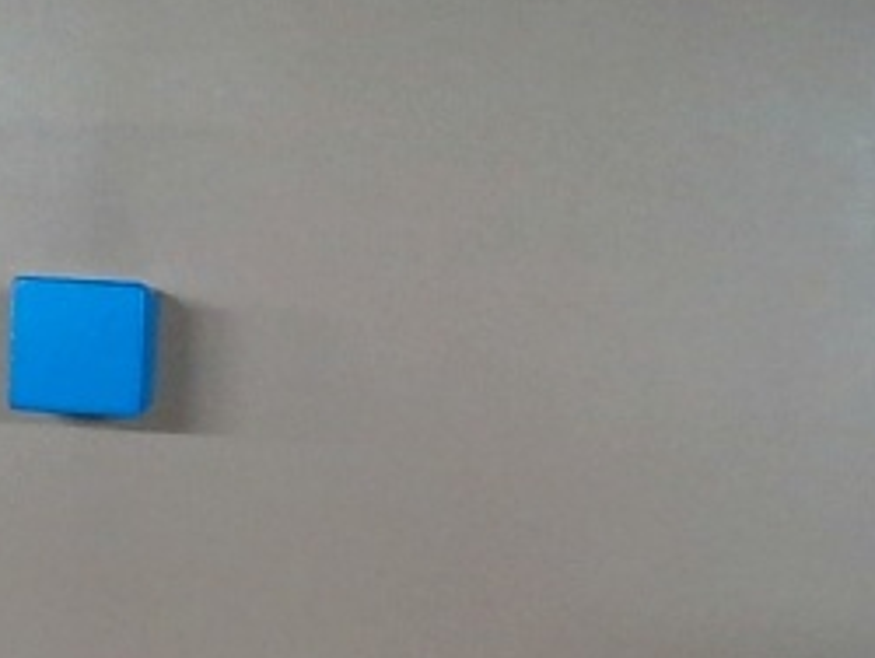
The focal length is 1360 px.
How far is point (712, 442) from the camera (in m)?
0.537
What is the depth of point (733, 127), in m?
0.519
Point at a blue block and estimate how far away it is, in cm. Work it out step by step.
Position in the image: (78, 337)
Edges: (11, 342), (151, 352)
Size in pixels = √((151 - 11)² + (352 - 342)²) = 140 px
True size ≈ 5.1 cm
Distance = focal length · true size / size in pixels = 1360 · 5.1 / 140 = 49.5 cm
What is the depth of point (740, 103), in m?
0.517
